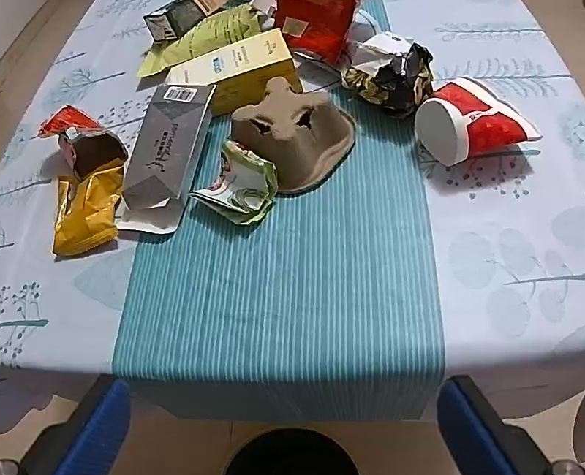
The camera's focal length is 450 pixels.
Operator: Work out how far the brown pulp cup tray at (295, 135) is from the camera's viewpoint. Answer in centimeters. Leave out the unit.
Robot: 32.1
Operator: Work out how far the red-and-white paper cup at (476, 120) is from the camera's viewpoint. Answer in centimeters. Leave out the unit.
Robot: 29.4
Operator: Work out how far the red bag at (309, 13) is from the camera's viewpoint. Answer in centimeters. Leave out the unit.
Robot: 41.0
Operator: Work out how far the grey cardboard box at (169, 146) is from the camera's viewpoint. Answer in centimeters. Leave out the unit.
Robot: 34.8
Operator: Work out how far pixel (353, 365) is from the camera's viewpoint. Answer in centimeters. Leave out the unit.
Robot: 26.7
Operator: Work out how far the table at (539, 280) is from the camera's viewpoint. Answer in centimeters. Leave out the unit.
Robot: 27.1
